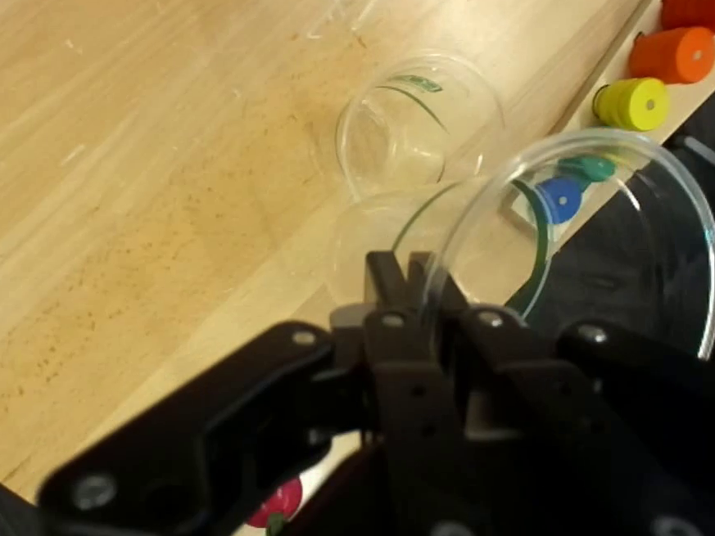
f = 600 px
pixel (276,64) depth estimate	39 centimetres
depth reading for pixel (342,186)	42 centimetres
pixel (657,110)/pixel (55,53) farther from lens	Pixel (657,110)
pixel (400,69) depth (from camera)	42 centimetres
estimated 3D distance, pixel (403,146) to pixel (55,53)	23 centimetres
pixel (323,104) depth estimate	40 centimetres
